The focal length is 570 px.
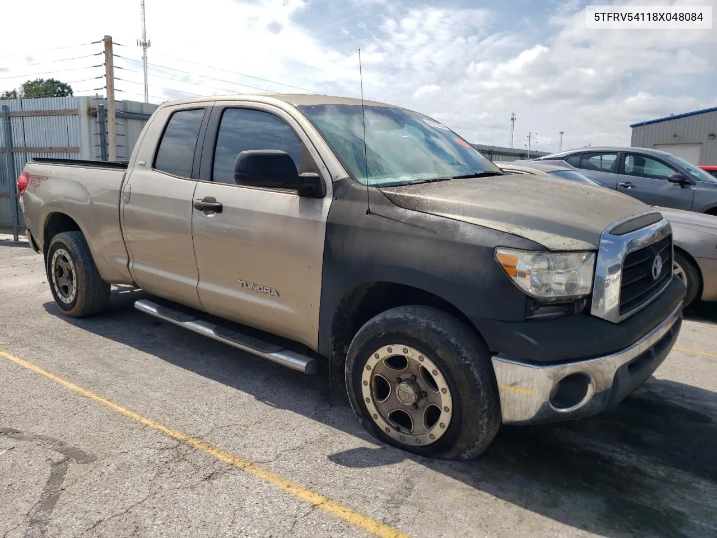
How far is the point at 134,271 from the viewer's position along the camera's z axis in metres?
4.57

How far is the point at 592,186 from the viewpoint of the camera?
3680mm

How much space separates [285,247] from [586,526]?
6.84ft

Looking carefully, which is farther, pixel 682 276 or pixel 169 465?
pixel 682 276

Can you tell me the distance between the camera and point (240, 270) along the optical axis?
366cm

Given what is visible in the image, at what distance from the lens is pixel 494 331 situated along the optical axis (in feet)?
8.57

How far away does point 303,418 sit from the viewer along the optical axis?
346cm

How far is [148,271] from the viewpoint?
442cm

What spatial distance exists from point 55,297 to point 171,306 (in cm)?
128

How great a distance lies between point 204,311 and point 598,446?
2.85m

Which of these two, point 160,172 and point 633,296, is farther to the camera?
point 160,172

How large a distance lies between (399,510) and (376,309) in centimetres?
117

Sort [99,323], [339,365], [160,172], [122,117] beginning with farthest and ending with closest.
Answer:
[122,117]
[99,323]
[160,172]
[339,365]

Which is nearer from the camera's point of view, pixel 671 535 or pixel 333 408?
pixel 671 535

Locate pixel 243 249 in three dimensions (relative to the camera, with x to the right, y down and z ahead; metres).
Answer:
(-0.72, -0.12, 3.60)

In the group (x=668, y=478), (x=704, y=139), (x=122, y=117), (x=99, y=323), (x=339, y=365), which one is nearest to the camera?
(x=668, y=478)

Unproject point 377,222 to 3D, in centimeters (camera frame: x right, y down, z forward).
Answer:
(10, -24, 299)

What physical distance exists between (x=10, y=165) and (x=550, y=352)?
38.0ft

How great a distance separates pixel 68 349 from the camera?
4.61 metres

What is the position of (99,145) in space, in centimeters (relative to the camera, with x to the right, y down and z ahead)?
(-510, -243, 1131)

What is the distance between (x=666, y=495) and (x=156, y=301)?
4694 mm

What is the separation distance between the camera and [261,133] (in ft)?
12.3

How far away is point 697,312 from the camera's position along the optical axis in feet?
20.8
